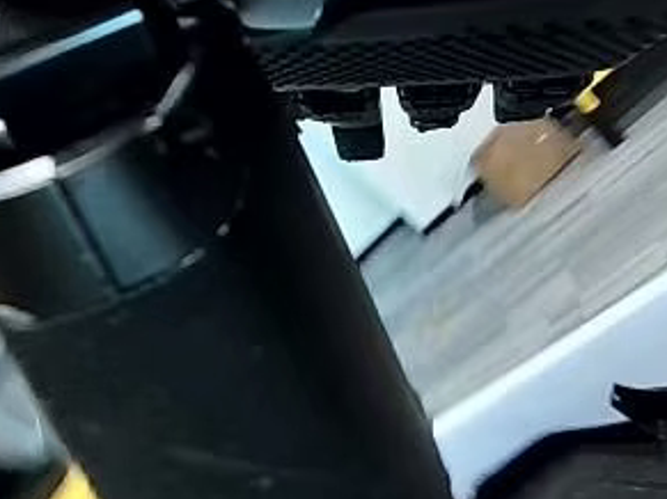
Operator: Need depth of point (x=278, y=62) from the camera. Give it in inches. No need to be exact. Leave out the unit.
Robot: 3
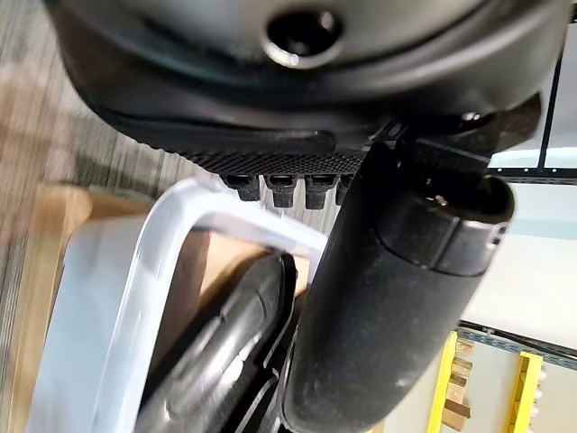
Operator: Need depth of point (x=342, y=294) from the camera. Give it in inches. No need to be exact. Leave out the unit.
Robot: 3
